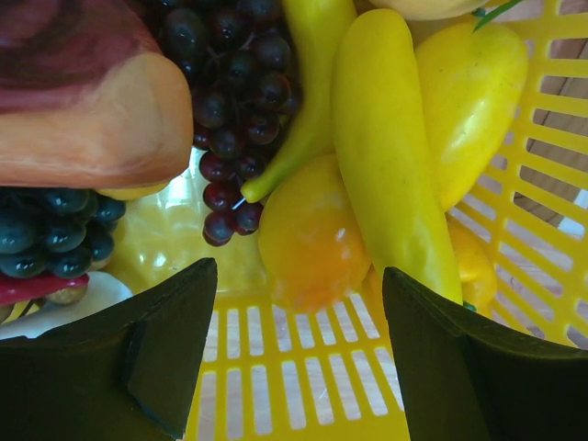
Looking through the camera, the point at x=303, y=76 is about 175 millimeters away.
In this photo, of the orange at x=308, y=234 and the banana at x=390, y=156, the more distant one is the orange.
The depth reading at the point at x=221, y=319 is 252 millimeters.
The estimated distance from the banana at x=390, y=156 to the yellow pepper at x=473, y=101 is 49 millimeters.
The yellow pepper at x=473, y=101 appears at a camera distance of 152 millimeters.
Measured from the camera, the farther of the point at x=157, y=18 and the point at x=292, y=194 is the point at x=292, y=194.
